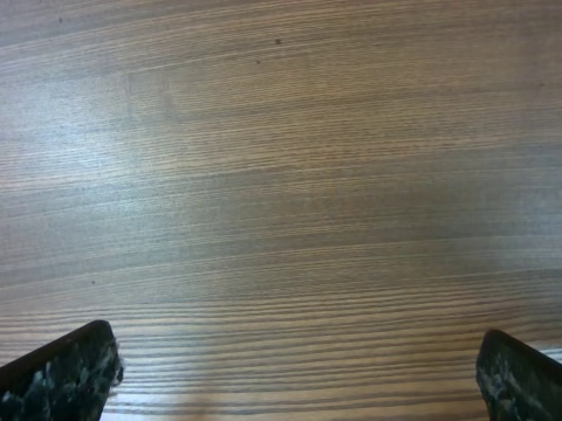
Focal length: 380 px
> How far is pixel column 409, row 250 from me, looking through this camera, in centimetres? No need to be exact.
Depth: 35cm.
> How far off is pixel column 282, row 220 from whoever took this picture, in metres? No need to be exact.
Roughly 0.36m.
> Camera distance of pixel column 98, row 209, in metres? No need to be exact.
Somewhere near 0.38m.
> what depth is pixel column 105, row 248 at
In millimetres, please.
Roughly 378mm.
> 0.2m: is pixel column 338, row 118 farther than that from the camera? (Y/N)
Y.
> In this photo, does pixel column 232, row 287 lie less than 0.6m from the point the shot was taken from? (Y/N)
Y.
